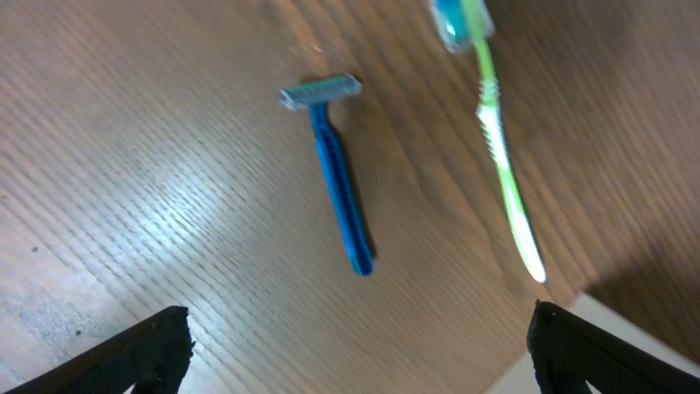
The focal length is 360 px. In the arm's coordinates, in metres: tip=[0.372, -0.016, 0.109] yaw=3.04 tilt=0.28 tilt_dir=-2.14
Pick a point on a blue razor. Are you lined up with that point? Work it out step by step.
Blue razor: at (312, 94)
Going straight down, the gripper lands at: (326, 212)
Error right in the picture ~ -0.008 m
Error up in the picture ~ 0.067 m
Picture right, in the arm's axes = (cos(yaw), sin(yaw)) = (cos(3.04), sin(3.04)) = (-0.995, 0.101)
Picture up, in the arm's axes = (-sin(yaw), cos(yaw)) = (-0.101, -0.995)
Move = error right * picture right + error up * picture up = -0.008 * (-0.995, 0.101) + 0.067 * (-0.101, -0.995) = (0.001, -0.067) m
New position = tip + move = (0.372, -0.016) + (0.001, -0.067) = (0.373, -0.083) m
Length of the move = sqrt(0.001**2 + (-0.067)**2) = 0.067 m
Lined up (within 0.02 m)? 0.067 >= 0.02, so no
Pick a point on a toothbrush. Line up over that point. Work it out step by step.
Toothbrush: at (489, 105)
Going straight down, the gripper lands at: (326, 212)
Error right in the picture ~ 0.092 m
Error up in the picture ~ 0.064 m
Picture right, in the arm's axes = (cos(yaw), sin(yaw)) = (cos(3.04), sin(3.04)) = (-0.995, 0.101)
Picture up, in the arm's axes = (-sin(yaw), cos(yaw)) = (-0.101, -0.995)
Move = error right * picture right + error up * picture up = 0.092 * (-0.995, 0.101) + 0.064 * (-0.101, -0.995) = (-0.098, -0.054) m
New position = tip + move = (0.372, -0.016) + (-0.098, -0.054) = (0.274, -0.070) m
Length of the move = sqrt((-0.098)**2 + (-0.054)**2) = 0.112 m
Lined up already (within 0.02 m)? 0.112 >= 0.02, so no
